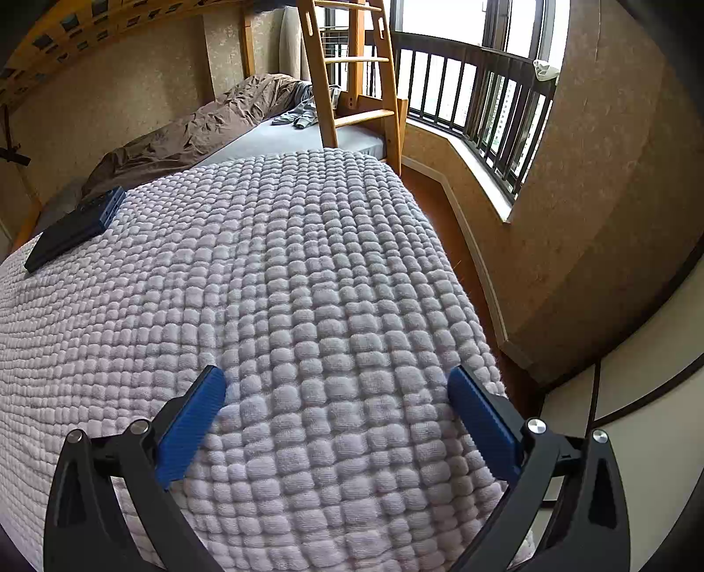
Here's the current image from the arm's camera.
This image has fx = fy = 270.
Prompt: Does the point at (x=408, y=225) appear deeper in the image than the point at (x=360, y=144)? (Y/N)
Response: N.

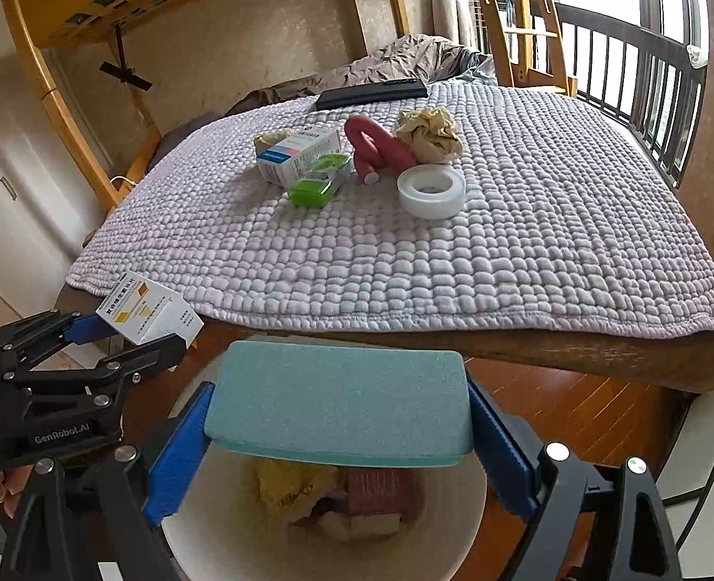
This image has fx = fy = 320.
Prompt: Does the point at (x=283, y=104) appear deeper in the image than the point at (x=611, y=229)? (Y/N)
Response: Y.

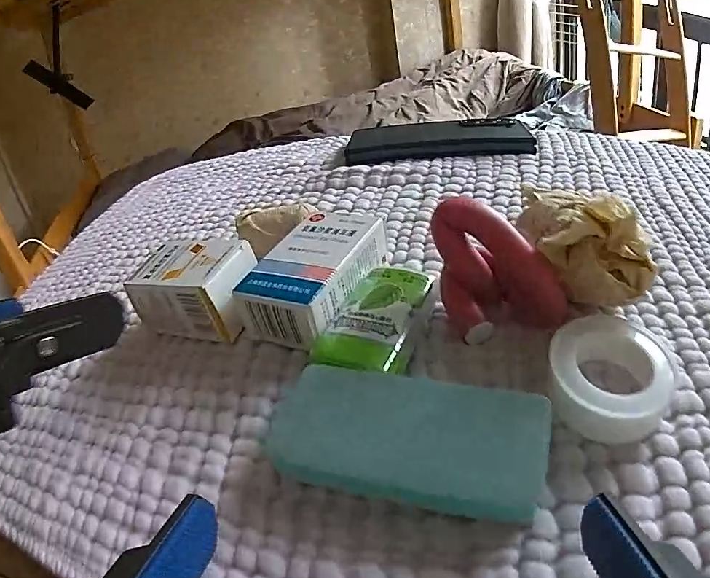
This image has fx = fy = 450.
Prompt: Does the point at (x=531, y=202) appear deeper in the image than the point at (x=173, y=33)? (Y/N)
Response: N.

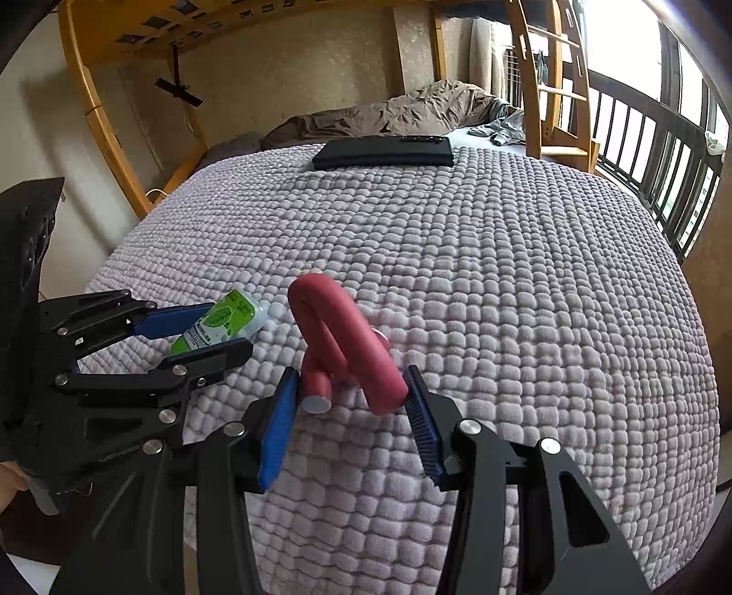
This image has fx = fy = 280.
Prompt: Does the point at (x=403, y=152) appear deeper in the image than the point at (x=568, y=393)? (Y/N)
Response: Y.

